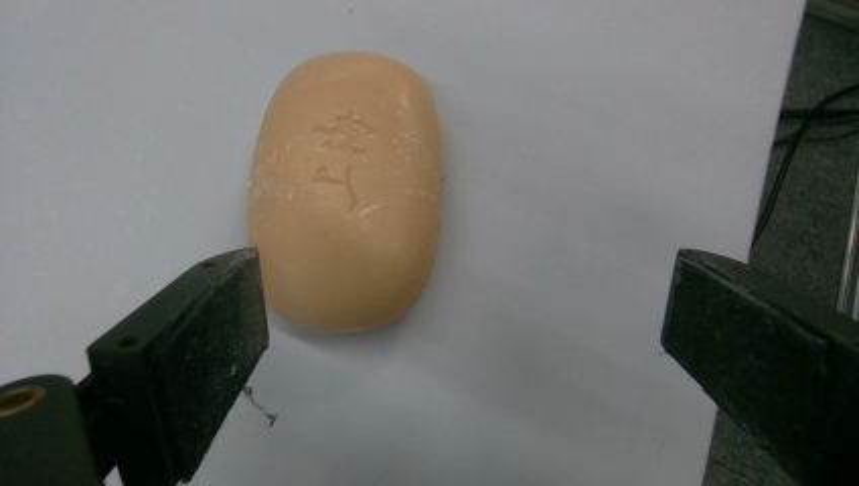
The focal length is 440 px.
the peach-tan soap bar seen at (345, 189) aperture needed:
5 cm
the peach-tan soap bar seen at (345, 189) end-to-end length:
8 cm
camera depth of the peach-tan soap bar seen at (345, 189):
12 cm
